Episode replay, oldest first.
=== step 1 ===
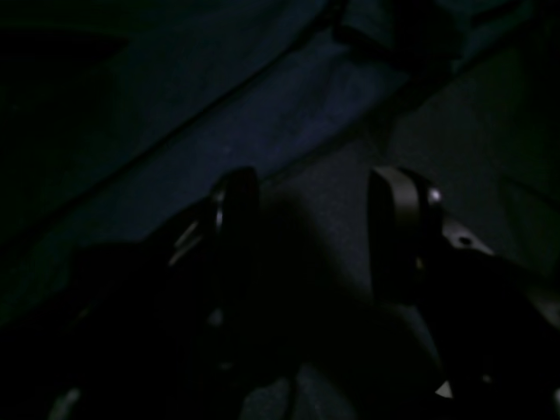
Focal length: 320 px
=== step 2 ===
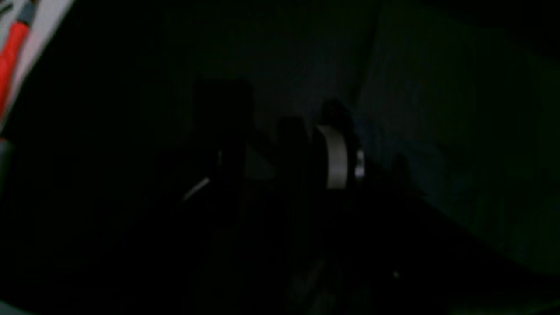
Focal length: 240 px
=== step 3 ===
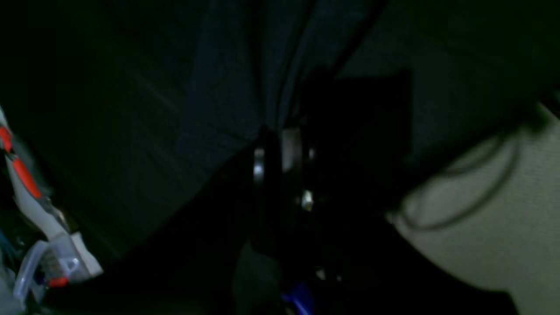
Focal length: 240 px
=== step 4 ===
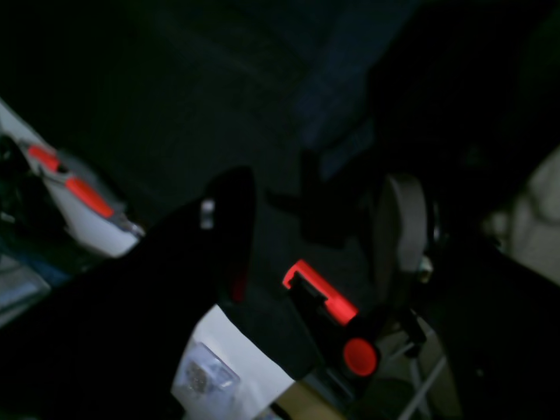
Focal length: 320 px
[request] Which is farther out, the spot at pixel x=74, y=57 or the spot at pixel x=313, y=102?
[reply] the spot at pixel x=74, y=57
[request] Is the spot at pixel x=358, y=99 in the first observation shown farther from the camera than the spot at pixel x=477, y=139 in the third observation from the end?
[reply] yes
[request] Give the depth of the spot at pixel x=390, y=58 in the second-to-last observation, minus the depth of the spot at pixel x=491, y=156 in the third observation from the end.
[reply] -2.4 inches
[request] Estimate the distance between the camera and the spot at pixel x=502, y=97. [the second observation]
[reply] 7.0 inches
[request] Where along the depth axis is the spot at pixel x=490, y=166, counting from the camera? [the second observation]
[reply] 6.9 inches
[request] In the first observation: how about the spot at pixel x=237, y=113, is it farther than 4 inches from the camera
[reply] yes
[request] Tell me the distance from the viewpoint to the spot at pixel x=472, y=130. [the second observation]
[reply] 7.0 inches
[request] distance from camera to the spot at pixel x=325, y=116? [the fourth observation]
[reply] 8.1 inches
